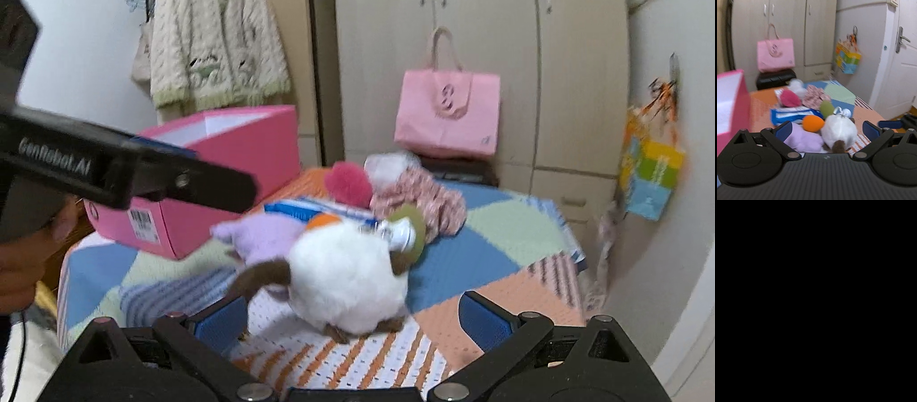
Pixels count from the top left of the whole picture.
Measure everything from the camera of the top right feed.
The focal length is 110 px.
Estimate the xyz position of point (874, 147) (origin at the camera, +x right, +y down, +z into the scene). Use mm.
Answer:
(39, 33, 67)

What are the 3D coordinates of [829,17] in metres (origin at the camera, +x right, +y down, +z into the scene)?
(0.110, -0.864, 0.972)

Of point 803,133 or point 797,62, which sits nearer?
point 803,133

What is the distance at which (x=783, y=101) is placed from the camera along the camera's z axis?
30.4 cm

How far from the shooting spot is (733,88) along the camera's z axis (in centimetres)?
32.8

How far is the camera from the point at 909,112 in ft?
4.288

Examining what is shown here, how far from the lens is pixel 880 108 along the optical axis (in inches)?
38.96

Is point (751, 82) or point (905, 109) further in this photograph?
point (905, 109)

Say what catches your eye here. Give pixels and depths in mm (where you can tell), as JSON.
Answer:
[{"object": "colourful bag", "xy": [847, 59], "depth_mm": 857}, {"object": "white door", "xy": [906, 58], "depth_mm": 746}, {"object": "black stool", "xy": [775, 78], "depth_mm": 875}, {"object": "orange soft ball", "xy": [812, 122], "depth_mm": 243}, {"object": "pink tote bag", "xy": [775, 53], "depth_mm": 857}, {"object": "open pink box", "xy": [721, 110]}]

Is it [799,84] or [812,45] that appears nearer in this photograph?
[799,84]

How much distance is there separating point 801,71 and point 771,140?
3.823 feet

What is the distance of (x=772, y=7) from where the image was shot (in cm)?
70.0

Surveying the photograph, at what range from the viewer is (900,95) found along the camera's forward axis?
0.992m

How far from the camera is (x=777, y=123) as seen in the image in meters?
0.248

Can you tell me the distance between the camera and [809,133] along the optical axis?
0.230m

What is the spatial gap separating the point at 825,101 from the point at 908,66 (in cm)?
102.9

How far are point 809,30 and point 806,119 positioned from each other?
1.029 metres

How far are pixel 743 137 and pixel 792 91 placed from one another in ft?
0.901
